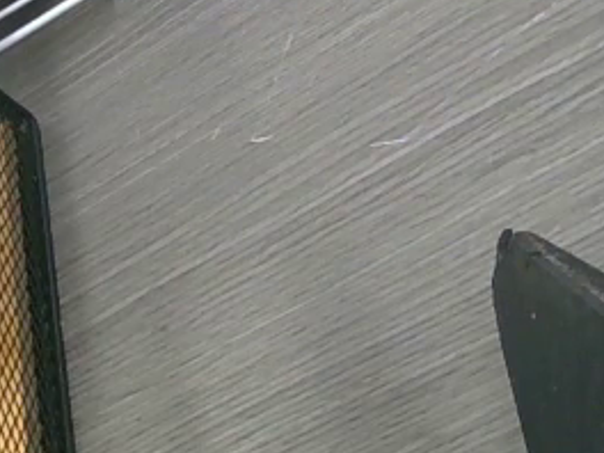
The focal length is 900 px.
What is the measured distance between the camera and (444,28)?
11.44 inches

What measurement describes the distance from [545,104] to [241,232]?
103 mm

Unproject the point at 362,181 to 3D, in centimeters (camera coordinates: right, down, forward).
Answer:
(1.9, -1.4, 28.2)

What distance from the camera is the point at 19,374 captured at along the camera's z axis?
0.29 metres

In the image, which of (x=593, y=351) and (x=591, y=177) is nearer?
(x=593, y=351)

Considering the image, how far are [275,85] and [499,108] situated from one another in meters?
0.08

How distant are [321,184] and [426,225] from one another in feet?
0.13

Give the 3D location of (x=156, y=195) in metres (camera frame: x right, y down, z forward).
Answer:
(-0.052, -0.011, 0.316)

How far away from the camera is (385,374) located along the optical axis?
254mm

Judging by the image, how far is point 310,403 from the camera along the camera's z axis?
0.854ft

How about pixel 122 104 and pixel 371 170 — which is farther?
pixel 122 104

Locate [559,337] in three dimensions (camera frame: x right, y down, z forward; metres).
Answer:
(0.034, 0.014, 0.123)

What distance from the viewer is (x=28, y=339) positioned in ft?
0.98

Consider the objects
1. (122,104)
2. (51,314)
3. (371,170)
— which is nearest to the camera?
(371,170)

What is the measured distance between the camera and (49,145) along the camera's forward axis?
351 mm

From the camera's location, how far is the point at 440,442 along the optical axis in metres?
0.24

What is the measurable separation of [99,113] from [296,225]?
107mm

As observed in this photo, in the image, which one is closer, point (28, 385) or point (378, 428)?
point (378, 428)

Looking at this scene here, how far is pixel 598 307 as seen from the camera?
4.32 inches

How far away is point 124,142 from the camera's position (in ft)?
1.09

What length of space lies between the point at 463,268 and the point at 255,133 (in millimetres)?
91

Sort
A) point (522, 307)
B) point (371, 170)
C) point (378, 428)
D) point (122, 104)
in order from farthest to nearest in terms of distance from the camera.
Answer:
point (122, 104), point (371, 170), point (378, 428), point (522, 307)

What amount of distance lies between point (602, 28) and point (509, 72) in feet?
0.10
